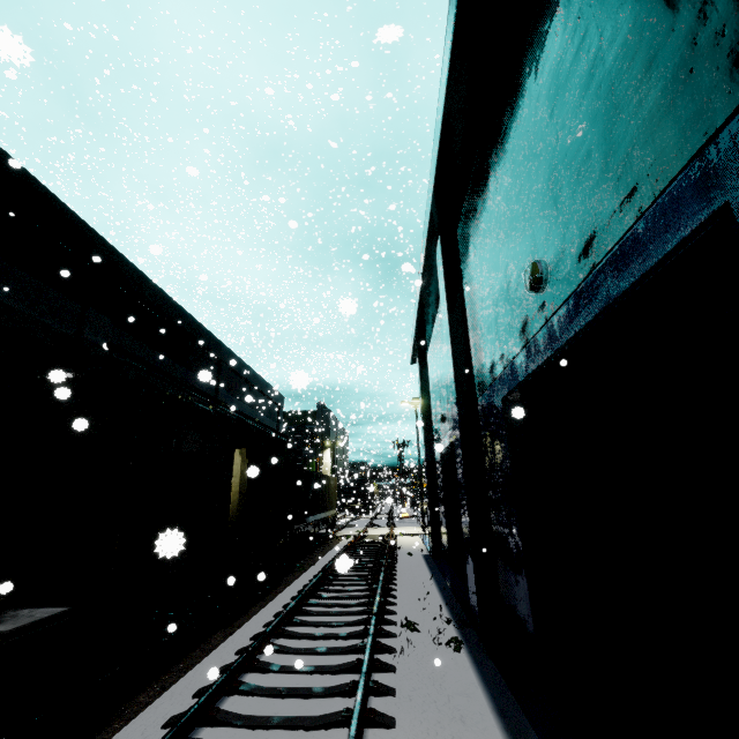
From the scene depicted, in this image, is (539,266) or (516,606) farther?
(516,606)

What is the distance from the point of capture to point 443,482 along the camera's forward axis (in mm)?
16125

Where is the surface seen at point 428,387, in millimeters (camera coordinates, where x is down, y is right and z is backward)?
(948, 3151, -19578)

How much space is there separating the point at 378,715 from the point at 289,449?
11.1 m

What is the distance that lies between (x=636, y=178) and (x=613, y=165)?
1.32ft

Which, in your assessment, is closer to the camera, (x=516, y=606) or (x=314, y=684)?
(x=314, y=684)

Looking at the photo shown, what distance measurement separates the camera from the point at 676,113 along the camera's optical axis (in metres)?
2.67

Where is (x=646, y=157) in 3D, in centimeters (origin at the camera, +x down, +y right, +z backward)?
(-171, 224, -299)

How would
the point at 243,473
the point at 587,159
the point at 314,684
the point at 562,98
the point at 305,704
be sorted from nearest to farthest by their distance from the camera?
the point at 587,159 → the point at 562,98 → the point at 305,704 → the point at 314,684 → the point at 243,473

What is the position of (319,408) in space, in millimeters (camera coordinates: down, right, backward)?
(5669, -7362, -54156)

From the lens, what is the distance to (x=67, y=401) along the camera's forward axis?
230 inches

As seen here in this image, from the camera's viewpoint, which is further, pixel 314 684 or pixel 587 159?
pixel 314 684

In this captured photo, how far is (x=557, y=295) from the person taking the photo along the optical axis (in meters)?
4.64

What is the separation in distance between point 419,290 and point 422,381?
7.02 meters

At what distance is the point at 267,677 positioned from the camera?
6.05 m

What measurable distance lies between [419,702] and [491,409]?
5053mm

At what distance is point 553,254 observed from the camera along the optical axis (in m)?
4.68

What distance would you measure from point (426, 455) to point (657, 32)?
17.1 m

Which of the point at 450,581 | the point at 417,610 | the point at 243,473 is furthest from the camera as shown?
the point at 243,473

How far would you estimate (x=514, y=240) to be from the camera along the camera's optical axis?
239 inches

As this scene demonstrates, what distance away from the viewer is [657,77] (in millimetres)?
2830

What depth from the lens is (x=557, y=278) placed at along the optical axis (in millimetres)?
4617

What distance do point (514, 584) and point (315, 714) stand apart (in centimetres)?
393
